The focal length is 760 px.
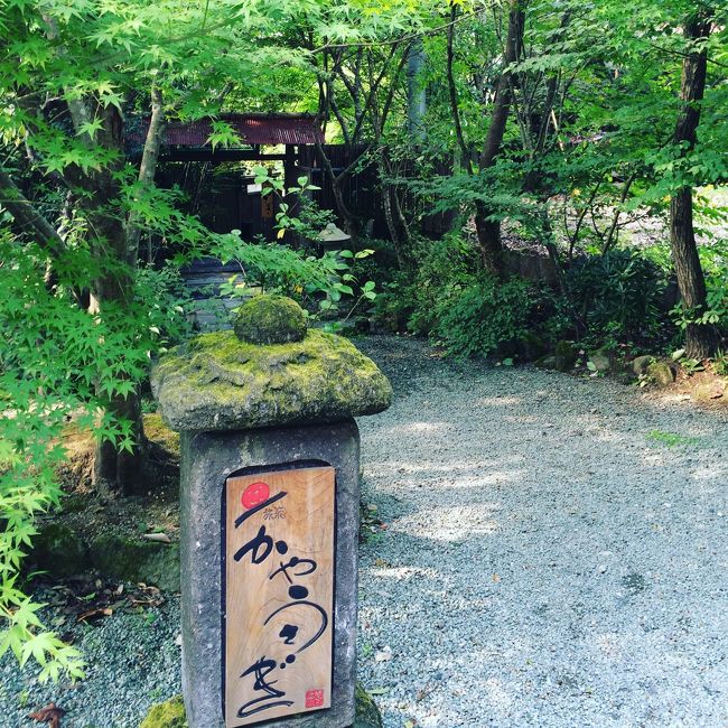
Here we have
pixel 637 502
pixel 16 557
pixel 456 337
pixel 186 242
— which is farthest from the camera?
pixel 456 337

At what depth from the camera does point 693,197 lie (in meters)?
8.86

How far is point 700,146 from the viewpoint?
637 cm

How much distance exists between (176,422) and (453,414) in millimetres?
5553

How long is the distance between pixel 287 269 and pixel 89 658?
2.21 metres

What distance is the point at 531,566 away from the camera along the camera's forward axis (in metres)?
4.73

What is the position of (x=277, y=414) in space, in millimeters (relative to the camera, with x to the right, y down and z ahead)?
(-267, 157, 2340)

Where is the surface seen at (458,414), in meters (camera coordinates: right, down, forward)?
(0.95, 0.51, 7.61)

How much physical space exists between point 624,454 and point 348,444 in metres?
4.56

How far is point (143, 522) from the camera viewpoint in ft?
14.6

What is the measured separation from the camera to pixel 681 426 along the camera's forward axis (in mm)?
6977

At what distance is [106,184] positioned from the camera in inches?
156

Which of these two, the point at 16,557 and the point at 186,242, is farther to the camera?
the point at 186,242

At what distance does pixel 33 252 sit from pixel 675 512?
4.48 m

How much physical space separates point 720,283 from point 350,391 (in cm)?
661

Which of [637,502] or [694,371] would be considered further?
[694,371]

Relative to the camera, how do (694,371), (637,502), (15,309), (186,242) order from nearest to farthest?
(15,309) → (186,242) → (637,502) → (694,371)

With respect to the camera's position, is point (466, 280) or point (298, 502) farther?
point (466, 280)

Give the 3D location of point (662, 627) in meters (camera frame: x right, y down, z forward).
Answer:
(1.59, 1.40, 4.04)

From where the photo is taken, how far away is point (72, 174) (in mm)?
3910

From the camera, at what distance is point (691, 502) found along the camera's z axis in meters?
5.54

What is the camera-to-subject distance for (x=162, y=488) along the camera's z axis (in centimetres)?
474

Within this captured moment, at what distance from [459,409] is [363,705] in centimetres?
489
